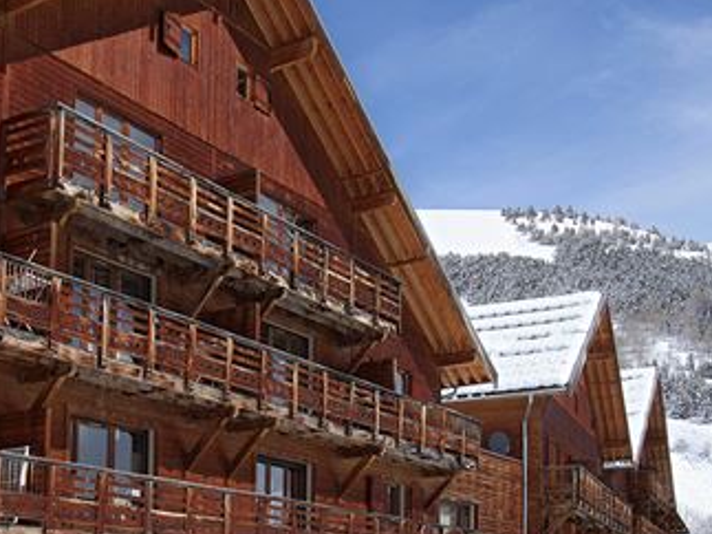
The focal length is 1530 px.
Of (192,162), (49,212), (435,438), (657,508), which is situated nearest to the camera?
(49,212)

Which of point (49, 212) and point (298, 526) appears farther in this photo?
point (298, 526)

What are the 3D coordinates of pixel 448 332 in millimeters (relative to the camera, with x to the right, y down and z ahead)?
(2522, 1773, 41644)

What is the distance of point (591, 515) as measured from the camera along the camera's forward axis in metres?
53.6

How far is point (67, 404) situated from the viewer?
87.5ft

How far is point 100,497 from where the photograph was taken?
25.2 metres

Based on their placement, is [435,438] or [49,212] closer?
[49,212]

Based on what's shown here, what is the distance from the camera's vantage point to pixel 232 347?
2960cm

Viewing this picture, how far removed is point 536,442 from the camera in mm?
51441

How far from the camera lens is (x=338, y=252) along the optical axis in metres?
34.6

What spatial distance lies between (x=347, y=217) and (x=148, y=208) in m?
10.6

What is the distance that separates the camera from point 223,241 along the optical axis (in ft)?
98.0

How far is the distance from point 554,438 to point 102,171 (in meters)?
30.4

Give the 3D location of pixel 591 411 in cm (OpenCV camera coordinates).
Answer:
(954, 585, 6187)

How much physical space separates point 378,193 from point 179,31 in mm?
8001

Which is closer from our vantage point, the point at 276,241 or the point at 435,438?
the point at 276,241

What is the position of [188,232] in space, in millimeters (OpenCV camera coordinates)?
(-3156, -643, 28737)

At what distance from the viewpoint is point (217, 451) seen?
31212 millimetres

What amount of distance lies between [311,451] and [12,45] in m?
12.7

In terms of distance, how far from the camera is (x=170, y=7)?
31.0 metres

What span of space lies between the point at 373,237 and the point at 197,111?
8.37 m

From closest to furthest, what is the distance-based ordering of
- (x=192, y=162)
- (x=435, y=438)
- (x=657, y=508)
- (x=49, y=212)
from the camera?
1. (x=49, y=212)
2. (x=192, y=162)
3. (x=435, y=438)
4. (x=657, y=508)

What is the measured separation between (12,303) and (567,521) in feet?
107
